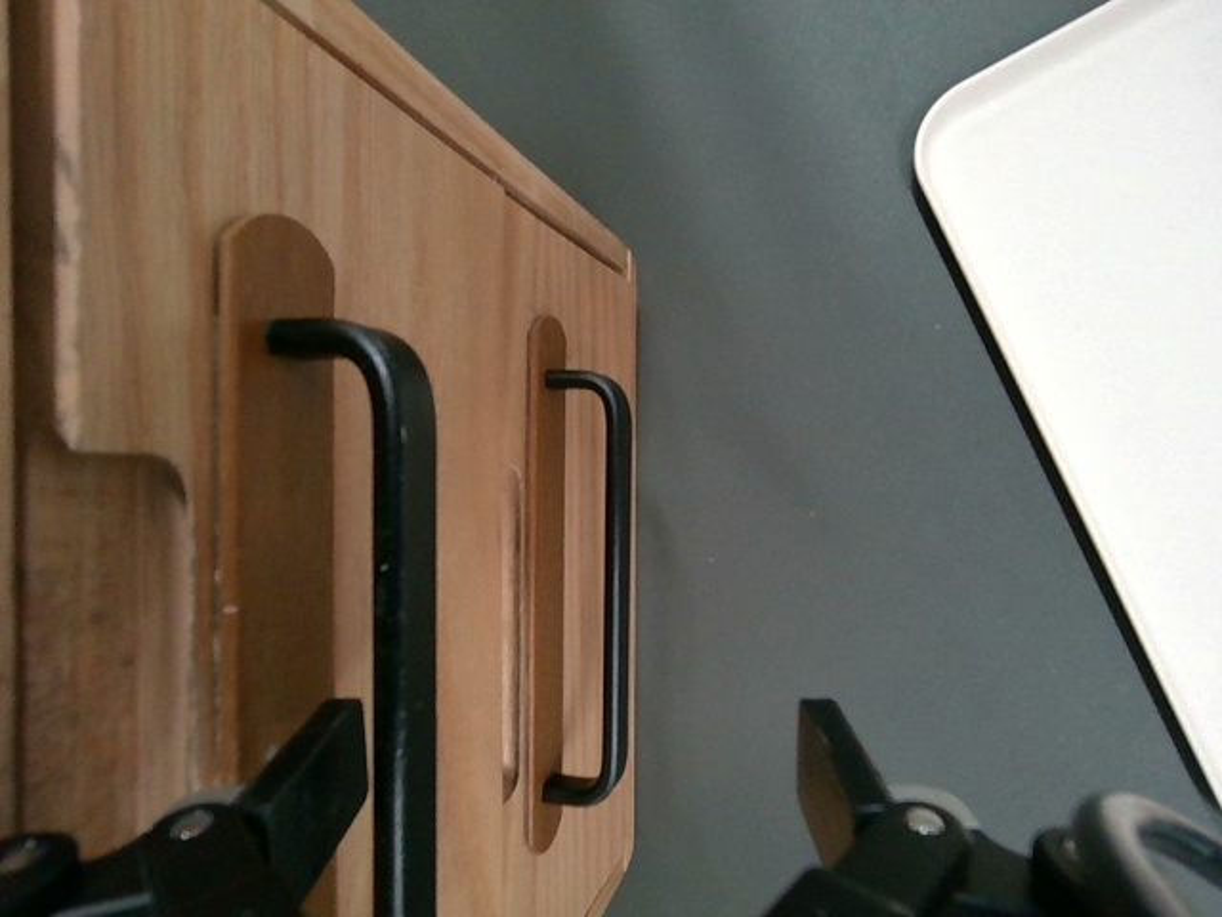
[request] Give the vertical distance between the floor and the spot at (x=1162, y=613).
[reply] Roughly 0.0 centimetres.
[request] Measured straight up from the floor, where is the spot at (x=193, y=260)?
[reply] Roughly 28.7 centimetres.
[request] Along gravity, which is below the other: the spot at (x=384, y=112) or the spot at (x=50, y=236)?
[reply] The spot at (x=384, y=112).
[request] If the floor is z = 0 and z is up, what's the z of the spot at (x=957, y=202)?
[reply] Roughly 0.0 centimetres.
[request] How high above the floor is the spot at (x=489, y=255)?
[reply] Roughly 16.8 centimetres.
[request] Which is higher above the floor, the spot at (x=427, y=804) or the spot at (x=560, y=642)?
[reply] The spot at (x=427, y=804).
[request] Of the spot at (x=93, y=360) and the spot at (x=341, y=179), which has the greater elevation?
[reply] The spot at (x=93, y=360).
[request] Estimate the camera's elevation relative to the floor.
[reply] Roughly 39.4 centimetres.
